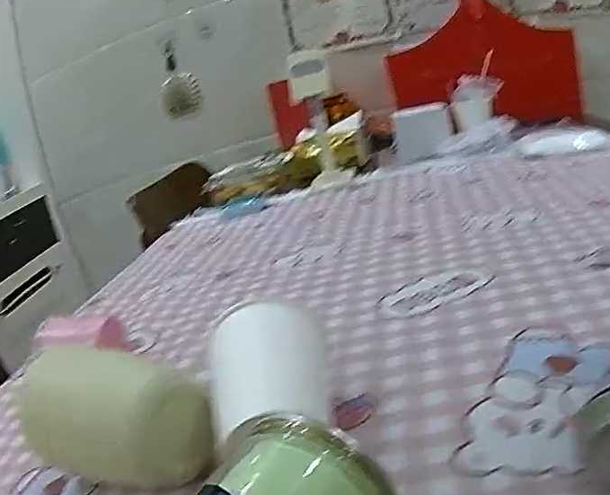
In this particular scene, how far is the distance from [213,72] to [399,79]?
0.52 m

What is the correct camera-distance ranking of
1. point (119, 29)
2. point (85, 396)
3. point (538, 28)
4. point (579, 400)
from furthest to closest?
point (119, 29), point (538, 28), point (85, 396), point (579, 400)

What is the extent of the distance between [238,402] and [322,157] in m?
0.73

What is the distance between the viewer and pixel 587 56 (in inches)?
48.19

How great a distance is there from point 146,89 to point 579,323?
4.609 ft

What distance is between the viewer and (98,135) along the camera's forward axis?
1.54m

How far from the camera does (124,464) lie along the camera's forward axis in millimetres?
260

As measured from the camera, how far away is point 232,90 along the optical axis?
4.706ft

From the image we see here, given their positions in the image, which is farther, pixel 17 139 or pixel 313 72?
pixel 17 139

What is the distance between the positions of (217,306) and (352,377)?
9.00 inches

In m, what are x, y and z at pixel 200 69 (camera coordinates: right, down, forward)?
(-0.298, -0.476, 1.431)

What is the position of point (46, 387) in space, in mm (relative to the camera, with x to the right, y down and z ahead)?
(-153, 71, 288)

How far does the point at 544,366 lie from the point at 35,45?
1.71 metres

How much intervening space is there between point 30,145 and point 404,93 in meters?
1.14

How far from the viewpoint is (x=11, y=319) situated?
135.7cm

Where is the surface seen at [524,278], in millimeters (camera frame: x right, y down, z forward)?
(168, 22, 405)

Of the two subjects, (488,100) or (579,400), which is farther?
(488,100)

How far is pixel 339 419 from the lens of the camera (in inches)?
11.96

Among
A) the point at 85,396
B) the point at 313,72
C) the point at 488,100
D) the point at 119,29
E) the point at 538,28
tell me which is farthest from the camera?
the point at 119,29

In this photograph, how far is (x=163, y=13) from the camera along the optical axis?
4.589ft

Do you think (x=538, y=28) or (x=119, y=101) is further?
(x=119, y=101)

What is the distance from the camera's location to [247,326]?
29.6 cm

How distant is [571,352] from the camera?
291mm
